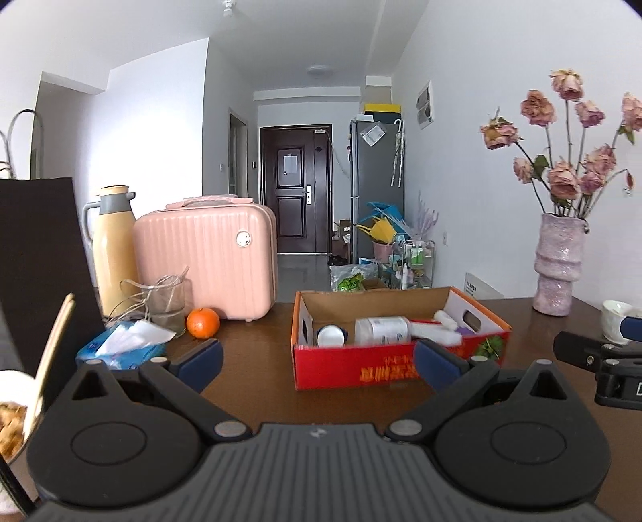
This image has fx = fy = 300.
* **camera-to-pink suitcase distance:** 0.572m.
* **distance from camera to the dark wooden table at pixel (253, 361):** 0.465m.
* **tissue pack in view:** True.
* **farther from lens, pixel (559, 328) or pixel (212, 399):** Pixel (559, 328).
